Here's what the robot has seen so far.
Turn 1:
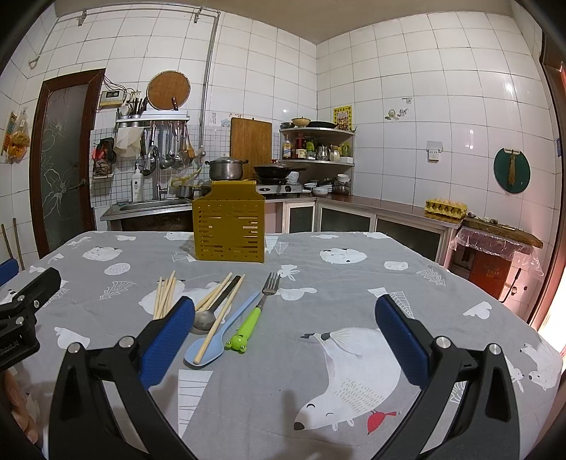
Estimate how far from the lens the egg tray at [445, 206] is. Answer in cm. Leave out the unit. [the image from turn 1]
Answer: 115.5
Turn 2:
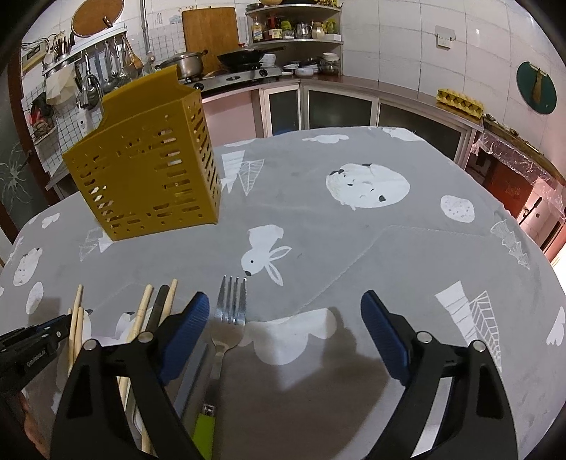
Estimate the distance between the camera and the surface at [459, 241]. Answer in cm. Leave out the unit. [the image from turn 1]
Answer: 94.6
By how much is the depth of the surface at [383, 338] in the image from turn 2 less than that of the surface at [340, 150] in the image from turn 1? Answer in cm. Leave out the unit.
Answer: 194.6
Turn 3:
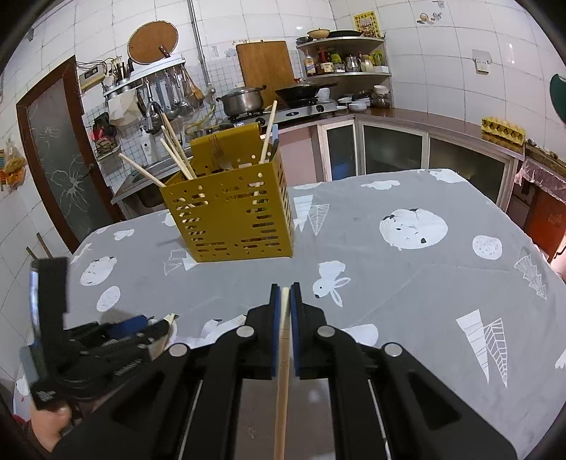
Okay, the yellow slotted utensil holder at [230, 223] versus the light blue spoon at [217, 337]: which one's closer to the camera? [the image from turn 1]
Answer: light blue spoon
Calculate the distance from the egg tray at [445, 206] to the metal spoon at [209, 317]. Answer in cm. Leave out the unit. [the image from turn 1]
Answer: 151.2
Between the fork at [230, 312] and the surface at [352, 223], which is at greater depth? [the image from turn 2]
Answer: surface at [352, 223]
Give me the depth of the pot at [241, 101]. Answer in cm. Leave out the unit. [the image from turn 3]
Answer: 107.6
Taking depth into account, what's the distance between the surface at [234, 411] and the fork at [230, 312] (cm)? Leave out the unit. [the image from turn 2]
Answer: 7.3
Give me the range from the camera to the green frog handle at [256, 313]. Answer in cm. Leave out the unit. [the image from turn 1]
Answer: 27.0
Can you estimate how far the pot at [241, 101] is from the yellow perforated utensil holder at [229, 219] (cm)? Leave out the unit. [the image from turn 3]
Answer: 111.2
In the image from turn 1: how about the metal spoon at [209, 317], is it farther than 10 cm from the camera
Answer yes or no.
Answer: yes
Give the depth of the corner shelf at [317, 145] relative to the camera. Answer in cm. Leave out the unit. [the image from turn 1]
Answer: 210.9
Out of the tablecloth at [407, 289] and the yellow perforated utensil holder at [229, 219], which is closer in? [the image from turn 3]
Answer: tablecloth
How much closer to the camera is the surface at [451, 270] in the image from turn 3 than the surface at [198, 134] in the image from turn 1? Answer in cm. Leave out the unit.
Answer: 136.2
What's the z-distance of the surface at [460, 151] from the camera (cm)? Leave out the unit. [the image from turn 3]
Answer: 77.3
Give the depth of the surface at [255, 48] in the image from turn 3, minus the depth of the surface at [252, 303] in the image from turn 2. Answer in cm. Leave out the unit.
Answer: 105.6
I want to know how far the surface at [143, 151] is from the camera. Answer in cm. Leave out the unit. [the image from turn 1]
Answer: 128.9
